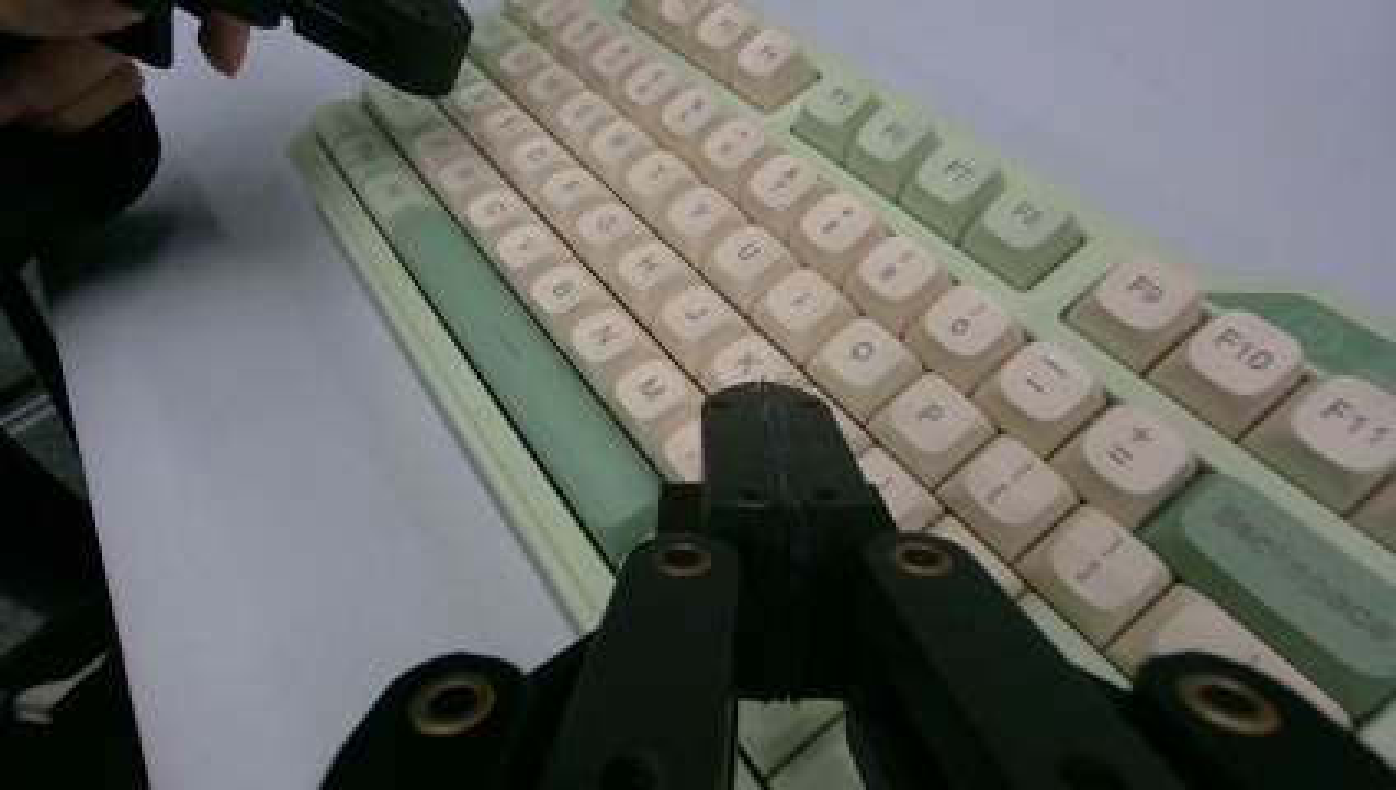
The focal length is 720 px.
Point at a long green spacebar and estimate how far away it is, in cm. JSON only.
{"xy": [604, 475], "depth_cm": 14.3}
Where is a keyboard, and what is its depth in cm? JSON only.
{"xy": [670, 218], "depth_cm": 17.8}
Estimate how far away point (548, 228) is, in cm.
19.0
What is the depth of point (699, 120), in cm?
18.5
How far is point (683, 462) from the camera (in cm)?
14.4
